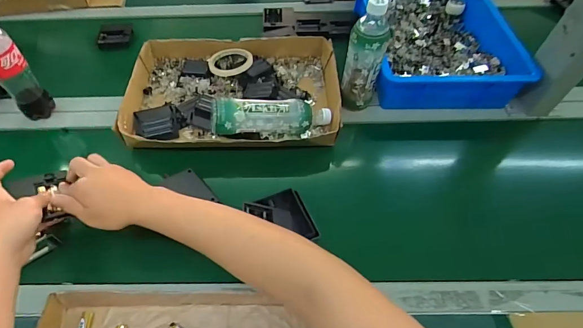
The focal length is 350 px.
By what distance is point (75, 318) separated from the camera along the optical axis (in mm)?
463

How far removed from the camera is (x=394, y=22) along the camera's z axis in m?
0.837

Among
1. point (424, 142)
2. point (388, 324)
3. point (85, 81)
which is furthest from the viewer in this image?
point (85, 81)

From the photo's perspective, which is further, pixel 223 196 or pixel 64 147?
pixel 64 147

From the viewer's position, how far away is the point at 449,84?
0.651m

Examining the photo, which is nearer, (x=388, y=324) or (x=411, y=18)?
(x=388, y=324)

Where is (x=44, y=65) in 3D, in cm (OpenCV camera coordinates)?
(-91.5, -36.5, 119.3)

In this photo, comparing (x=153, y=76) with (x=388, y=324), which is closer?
(x=388, y=324)

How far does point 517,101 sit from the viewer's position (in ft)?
2.390

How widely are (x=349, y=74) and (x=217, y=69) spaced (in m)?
0.281

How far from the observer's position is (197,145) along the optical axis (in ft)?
1.971

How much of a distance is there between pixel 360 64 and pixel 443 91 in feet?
0.572

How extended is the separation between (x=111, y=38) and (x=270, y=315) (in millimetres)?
742

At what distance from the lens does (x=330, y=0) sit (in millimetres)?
931

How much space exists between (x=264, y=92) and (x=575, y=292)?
0.580m

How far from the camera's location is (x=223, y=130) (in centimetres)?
58.7

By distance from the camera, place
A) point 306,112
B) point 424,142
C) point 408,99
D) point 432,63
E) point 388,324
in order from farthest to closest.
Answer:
point 424,142 > point 432,63 > point 408,99 > point 306,112 > point 388,324

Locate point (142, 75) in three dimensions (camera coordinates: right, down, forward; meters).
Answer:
(-0.316, -0.187, 0.700)

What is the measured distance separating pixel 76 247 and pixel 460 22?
3.166ft

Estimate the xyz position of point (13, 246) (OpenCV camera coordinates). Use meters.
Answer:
(-0.332, 0.098, 0.392)

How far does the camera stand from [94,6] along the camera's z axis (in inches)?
35.33

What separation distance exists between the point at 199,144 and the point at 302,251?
0.308 metres

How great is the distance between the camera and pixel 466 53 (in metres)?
0.758
